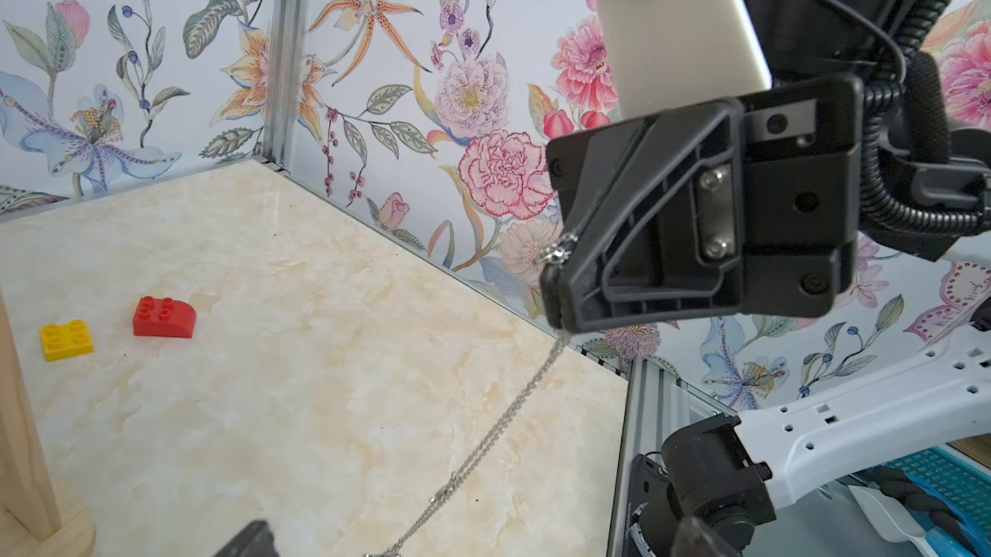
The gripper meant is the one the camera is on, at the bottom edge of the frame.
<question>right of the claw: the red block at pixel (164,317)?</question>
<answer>No</answer>
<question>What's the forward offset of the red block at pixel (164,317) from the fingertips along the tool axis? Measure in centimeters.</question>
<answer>Approx. 30.9 cm</answer>
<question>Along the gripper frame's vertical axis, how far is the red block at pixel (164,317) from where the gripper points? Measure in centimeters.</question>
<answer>Down by 12.0 cm</answer>
